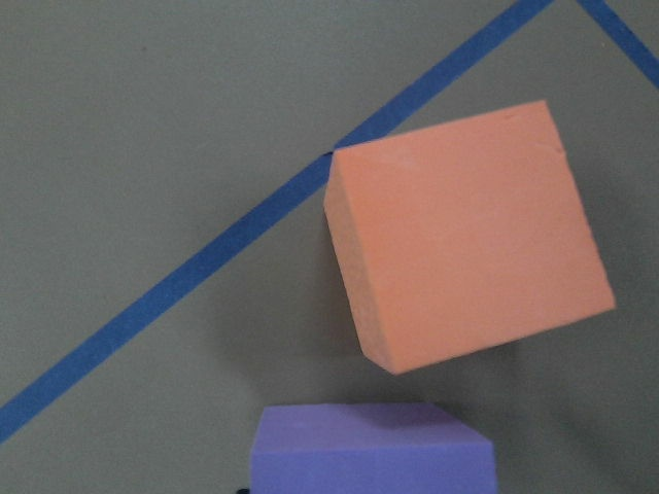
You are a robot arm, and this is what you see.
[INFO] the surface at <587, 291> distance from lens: 0.127 m
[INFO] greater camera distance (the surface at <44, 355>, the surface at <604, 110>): The surface at <604, 110>
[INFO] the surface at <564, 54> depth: 0.205 m
